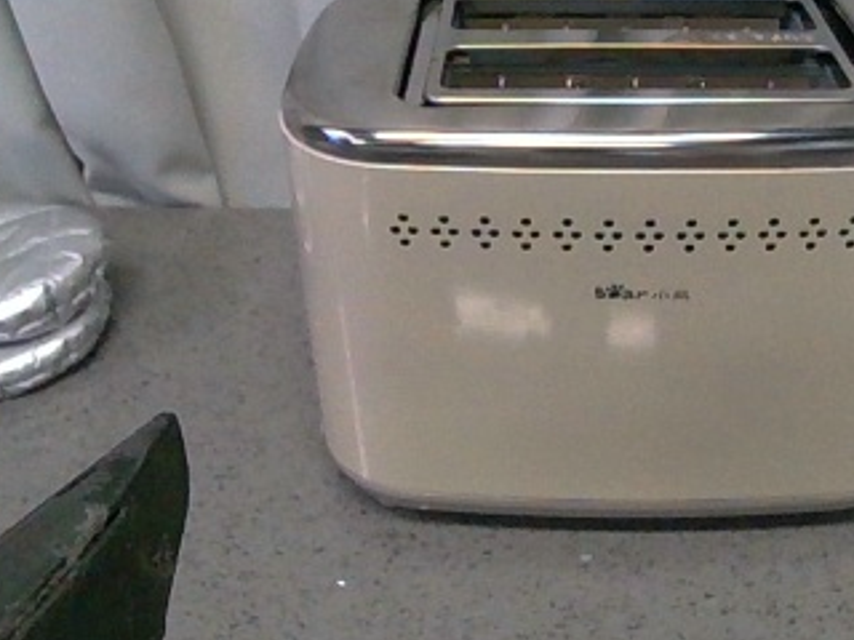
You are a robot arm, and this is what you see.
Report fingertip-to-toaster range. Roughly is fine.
Around 251 mm.
